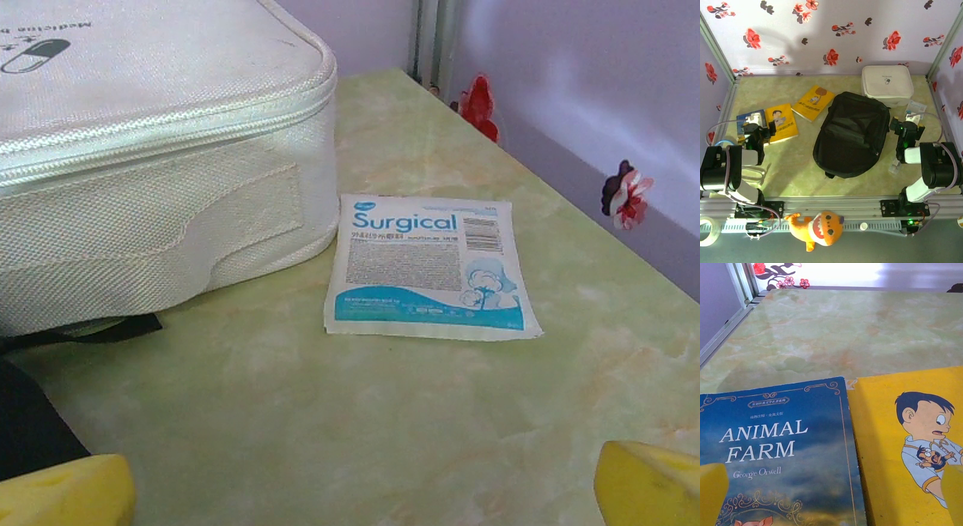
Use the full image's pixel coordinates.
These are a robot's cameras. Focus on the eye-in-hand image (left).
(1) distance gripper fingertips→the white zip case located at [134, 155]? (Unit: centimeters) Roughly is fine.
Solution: 15 cm
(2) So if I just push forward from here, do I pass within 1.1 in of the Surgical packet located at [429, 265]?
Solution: no
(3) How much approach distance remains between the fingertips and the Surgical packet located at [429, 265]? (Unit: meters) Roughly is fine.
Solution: 0.15 m
